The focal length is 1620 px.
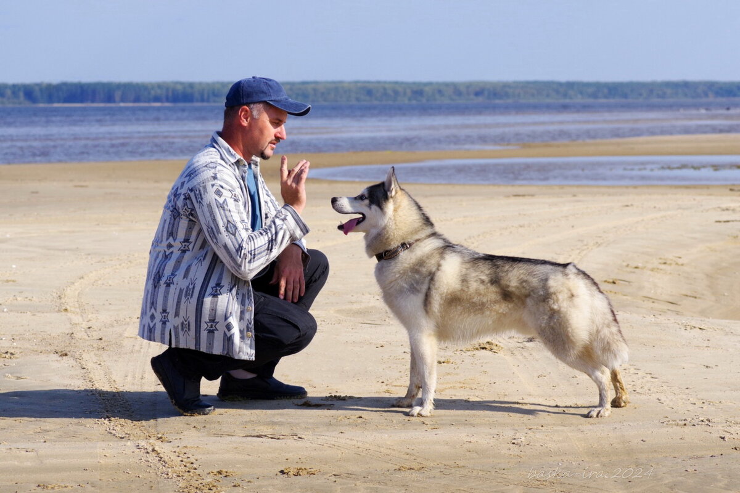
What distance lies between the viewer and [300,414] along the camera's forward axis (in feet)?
32.2

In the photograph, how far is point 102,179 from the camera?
149 ft

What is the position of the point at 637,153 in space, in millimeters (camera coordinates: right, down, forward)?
(10609, -3708, 64250)

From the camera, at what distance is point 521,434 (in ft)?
29.9

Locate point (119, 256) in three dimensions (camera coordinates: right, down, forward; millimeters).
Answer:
(-3126, 127, 20187)

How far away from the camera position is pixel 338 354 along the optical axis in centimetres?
1255

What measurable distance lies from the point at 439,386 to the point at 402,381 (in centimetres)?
41

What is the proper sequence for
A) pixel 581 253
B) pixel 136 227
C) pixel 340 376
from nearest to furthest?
pixel 340 376 < pixel 581 253 < pixel 136 227

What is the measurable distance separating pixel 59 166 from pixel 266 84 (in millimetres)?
47488

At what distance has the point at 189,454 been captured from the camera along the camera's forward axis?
8352 mm

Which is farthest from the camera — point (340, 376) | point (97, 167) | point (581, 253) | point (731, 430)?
point (97, 167)

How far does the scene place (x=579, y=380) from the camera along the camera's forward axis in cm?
1144

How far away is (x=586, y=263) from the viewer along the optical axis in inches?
769

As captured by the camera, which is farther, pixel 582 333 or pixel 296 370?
pixel 296 370

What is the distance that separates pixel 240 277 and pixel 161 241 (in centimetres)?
57

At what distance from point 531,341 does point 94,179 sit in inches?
1334

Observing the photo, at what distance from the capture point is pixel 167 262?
9125mm

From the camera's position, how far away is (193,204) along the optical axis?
8.89 m

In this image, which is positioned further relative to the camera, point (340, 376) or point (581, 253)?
point (581, 253)

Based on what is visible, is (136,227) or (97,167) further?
(97,167)

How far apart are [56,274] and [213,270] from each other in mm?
9178

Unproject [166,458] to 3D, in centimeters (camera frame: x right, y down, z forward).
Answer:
(-103, 108, 823)

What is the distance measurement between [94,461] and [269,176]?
3756 cm
